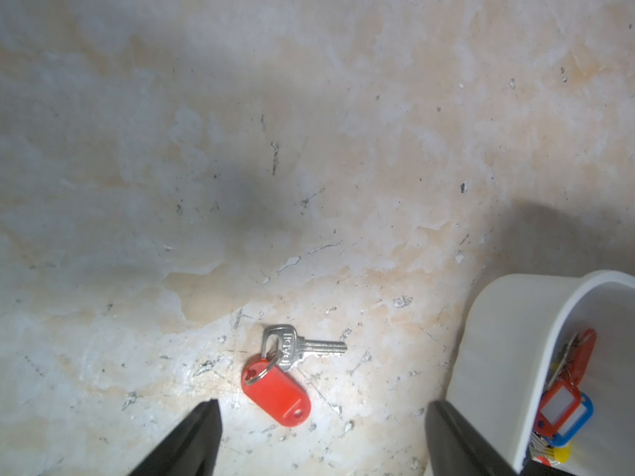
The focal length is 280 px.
[request] Left or right of the gripper: the red-tagged key seen at (273, 391)? Tell me briefly.
[reply] Going by the photo, left.
[request] What forward advance puts the fingertips level with the red-tagged key seen at (273, 391)? Tell me briefly.
[reply] Estimated 4.8 cm.
